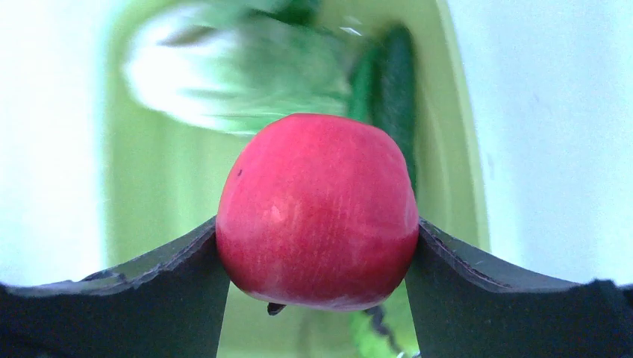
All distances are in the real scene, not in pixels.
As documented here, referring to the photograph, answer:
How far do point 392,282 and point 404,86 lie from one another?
22.6cm

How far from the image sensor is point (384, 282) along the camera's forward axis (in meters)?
0.097

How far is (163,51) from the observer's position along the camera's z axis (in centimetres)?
24.5

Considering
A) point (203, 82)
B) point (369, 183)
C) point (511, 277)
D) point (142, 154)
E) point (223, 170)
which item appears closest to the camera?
point (511, 277)

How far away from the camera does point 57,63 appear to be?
1.083 ft

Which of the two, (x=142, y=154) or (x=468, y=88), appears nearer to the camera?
(x=142, y=154)

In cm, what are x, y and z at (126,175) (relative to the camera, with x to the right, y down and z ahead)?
(-15.9, -0.4, 26.3)

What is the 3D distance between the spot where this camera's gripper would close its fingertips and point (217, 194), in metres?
0.188

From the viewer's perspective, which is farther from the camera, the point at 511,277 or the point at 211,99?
the point at 211,99

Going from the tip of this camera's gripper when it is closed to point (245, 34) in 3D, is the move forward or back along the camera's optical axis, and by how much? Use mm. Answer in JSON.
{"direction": "forward", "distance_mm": 78}

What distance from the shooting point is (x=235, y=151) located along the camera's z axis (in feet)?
1.031

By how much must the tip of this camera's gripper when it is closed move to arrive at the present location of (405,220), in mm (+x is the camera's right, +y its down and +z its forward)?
(27, -5, -51)

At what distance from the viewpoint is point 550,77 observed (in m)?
0.316

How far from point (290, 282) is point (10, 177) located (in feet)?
1.259

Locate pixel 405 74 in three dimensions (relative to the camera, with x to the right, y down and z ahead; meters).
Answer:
(0.075, -0.092, 0.279)

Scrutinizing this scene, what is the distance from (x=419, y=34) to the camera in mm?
286

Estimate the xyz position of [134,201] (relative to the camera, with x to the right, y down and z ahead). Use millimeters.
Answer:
(-152, 18, 263)

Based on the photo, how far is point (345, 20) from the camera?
0.299 metres

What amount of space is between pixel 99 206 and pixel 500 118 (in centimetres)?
40.6

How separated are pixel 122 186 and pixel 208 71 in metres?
0.116

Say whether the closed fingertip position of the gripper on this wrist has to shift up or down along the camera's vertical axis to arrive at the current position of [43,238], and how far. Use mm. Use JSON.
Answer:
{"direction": "down", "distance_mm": 40}

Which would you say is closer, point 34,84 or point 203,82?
point 203,82

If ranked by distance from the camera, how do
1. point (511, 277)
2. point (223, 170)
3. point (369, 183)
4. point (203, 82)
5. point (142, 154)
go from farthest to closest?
point (223, 170) → point (142, 154) → point (203, 82) → point (369, 183) → point (511, 277)

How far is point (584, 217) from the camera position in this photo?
0.303 metres

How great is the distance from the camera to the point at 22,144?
1.059 feet

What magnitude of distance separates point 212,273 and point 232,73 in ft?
0.636

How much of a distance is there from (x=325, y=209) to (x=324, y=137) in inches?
0.95
